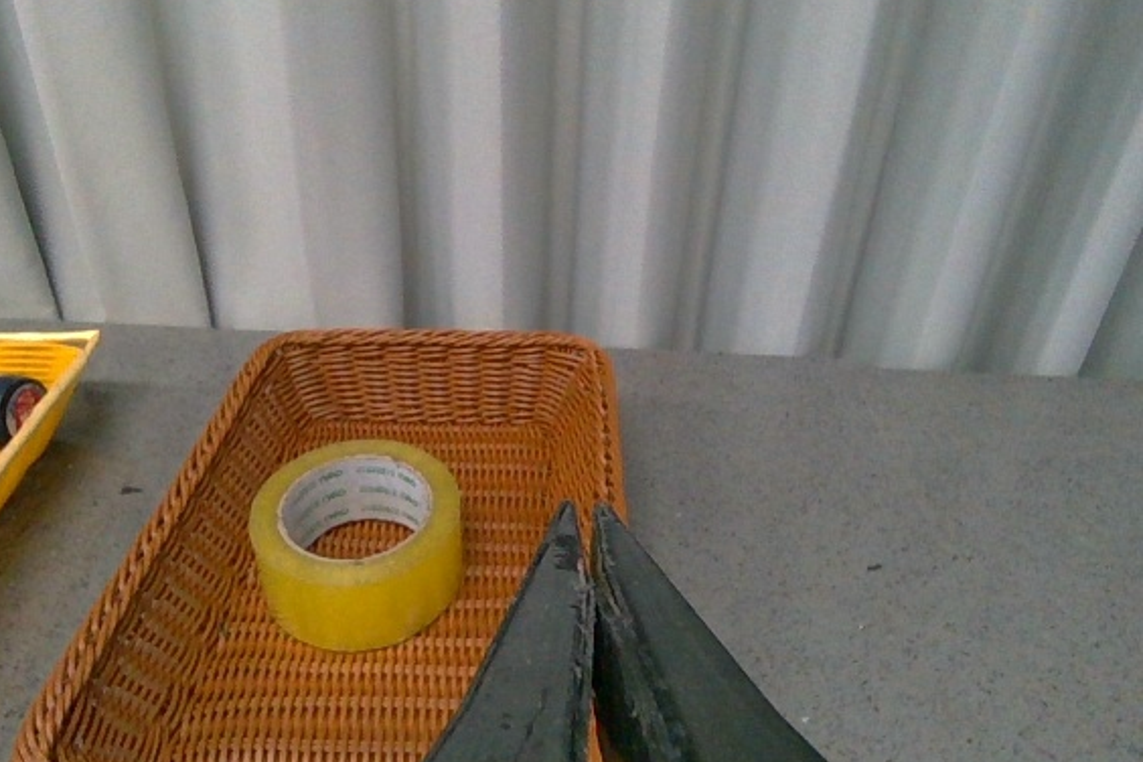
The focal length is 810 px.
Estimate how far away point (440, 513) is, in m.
0.425
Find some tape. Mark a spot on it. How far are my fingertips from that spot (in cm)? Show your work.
Where the fingertips would meet: pixel (559, 521), depth ~ 10.0 cm
Tape: pixel (343, 604), depth ~ 38.9 cm
Ahead = object depth - fingertip depth = 38.9 - 10.0 = 28.9 cm
Right of the fingertips ~ -8.1 cm
Down from the fingertips ~ 10.5 cm
Straight-line distance = sqrt(ahead**2 + right**2 + down**2) = sqrt(28.9**2 + (-8.1)**2 + 10.5**2) = 31.8 cm
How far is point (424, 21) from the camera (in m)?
0.591
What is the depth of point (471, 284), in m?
0.688
